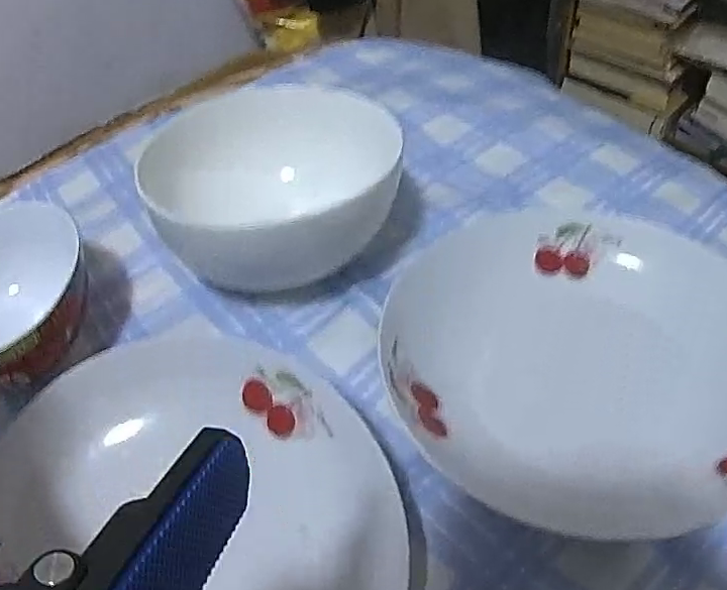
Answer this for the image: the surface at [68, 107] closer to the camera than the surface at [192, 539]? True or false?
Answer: false
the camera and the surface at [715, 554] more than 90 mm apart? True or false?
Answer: true
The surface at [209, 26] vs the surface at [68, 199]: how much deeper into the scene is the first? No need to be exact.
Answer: around 778 mm
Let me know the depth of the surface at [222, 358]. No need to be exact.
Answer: around 265 mm
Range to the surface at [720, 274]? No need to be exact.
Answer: around 269 mm
